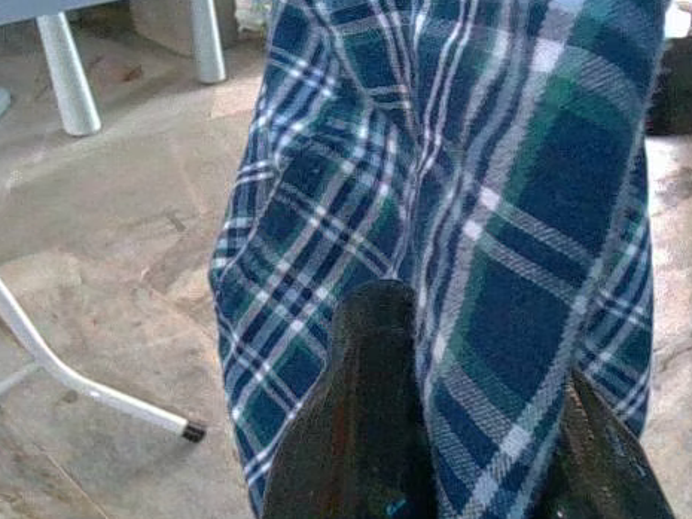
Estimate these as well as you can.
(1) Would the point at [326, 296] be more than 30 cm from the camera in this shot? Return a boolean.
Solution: false
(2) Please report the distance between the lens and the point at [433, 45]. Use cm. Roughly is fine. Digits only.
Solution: 8
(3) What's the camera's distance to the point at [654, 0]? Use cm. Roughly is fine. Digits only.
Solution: 6
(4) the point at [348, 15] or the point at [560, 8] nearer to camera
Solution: point at [560, 8]
